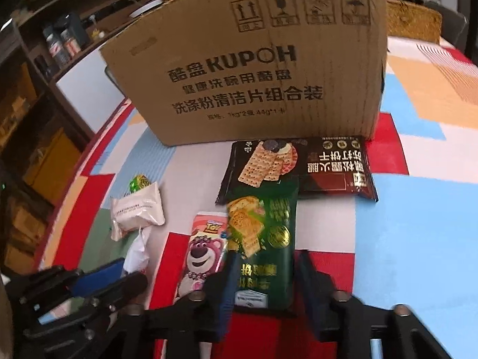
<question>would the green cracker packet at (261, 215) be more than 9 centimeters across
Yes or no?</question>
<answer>No.</answer>
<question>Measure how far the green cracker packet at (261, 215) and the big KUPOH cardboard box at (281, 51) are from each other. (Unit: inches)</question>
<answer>Straight line: 4.3 inches.</answer>
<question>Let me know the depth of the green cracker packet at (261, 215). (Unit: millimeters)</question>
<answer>The green cracker packet at (261, 215) sits about 132 millimeters away.</answer>
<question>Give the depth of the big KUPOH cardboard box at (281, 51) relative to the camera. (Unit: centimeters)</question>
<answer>That's 11.5 centimeters.</answer>
